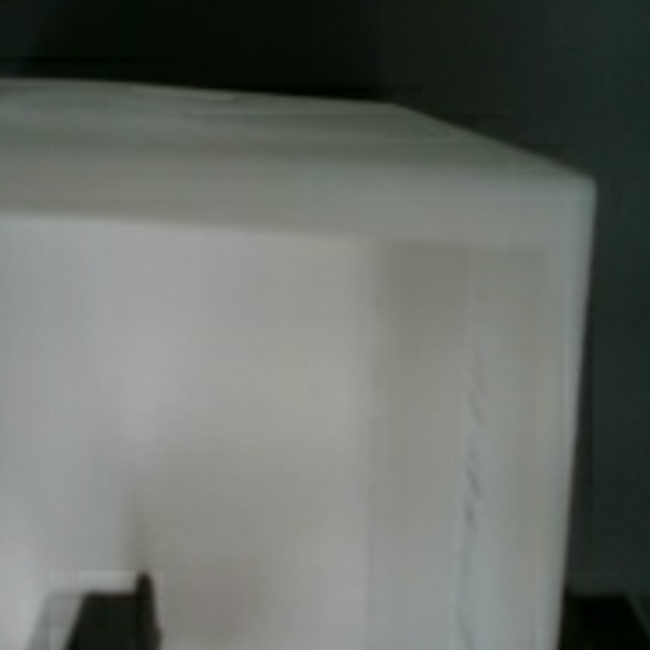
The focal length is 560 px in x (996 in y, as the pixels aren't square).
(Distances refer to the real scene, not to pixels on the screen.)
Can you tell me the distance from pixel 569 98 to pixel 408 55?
52 millimetres

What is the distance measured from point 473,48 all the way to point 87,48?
11.8 centimetres

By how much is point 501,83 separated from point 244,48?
80 millimetres

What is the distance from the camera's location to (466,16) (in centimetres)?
17.6

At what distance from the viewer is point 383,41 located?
175mm

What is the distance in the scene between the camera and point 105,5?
168 millimetres

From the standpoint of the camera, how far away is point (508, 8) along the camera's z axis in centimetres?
17.7

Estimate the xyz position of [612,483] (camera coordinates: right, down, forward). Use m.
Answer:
(0.101, 0.031, 0.201)

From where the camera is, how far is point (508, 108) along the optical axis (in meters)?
0.18

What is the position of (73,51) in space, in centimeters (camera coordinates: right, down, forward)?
(-7.6, -4.6, 16.9)

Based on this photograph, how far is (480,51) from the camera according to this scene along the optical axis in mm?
178

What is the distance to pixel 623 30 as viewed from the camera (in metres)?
0.18

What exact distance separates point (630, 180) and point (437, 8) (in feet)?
0.23

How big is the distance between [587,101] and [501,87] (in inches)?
1.10

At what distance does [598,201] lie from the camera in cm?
18.7

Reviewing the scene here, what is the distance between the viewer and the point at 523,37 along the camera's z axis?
17.8 centimetres

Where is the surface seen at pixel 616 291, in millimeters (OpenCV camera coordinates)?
(97, -6, 191)

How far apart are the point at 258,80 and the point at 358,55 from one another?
3.1 centimetres
